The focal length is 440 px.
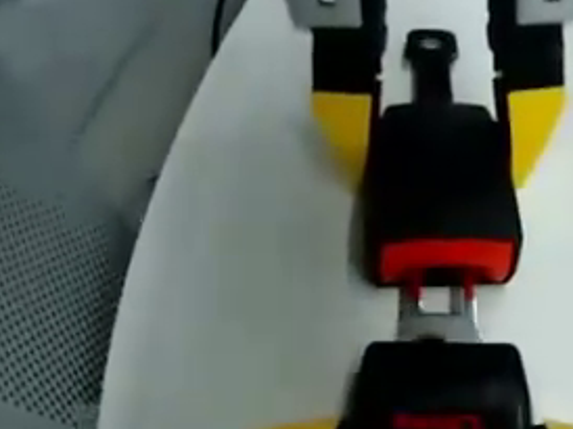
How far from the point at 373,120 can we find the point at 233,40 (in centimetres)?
16.0

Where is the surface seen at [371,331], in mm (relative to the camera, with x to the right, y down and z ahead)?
(27, 39, 142)

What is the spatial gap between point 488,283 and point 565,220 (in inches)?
1.75

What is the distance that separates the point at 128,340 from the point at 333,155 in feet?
0.378

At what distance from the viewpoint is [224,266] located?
172 millimetres

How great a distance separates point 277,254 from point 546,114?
0.109 metres

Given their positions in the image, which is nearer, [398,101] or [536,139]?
[536,139]

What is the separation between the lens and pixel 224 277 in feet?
0.556

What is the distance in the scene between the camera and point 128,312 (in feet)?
0.565

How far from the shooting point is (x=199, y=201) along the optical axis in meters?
0.195

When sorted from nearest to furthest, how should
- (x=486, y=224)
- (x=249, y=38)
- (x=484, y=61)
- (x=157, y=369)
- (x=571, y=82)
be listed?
(x=486, y=224) → (x=157, y=369) → (x=571, y=82) → (x=484, y=61) → (x=249, y=38)

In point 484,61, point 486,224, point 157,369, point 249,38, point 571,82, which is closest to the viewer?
point 486,224

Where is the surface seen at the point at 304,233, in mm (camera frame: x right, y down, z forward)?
(7, 7, 171)

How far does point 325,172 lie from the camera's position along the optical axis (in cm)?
18.6

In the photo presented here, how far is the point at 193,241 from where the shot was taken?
183mm

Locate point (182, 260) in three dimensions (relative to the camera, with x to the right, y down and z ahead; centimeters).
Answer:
(-4.3, 1.8, 17.9)

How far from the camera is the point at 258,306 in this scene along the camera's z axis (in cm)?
15.8

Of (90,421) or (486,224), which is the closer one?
(486,224)

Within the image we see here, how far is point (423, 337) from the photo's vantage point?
0.125m

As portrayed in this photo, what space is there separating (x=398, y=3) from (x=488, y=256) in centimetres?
20.2

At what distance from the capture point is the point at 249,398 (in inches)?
5.49

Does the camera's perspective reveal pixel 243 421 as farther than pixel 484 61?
No

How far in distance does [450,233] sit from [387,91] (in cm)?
10.4
